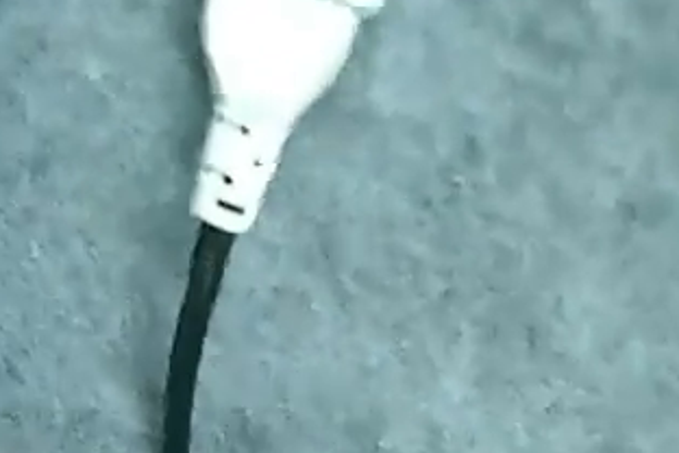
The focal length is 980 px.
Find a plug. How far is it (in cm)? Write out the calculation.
Position in the image: (284, 9)
Edge pixels: (201, 33), (353, 40)
Apparent size = sqrt((353 - 201)**2 + (40 - 33)**2) = 152 px
Actual size ~ 2.1 cm
Depth = focal length * actual size / apparent size = 980 * 2.1 / 152 = 13.5 cm
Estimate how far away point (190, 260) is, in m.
0.16
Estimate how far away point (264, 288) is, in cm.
16.1
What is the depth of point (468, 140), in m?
0.14
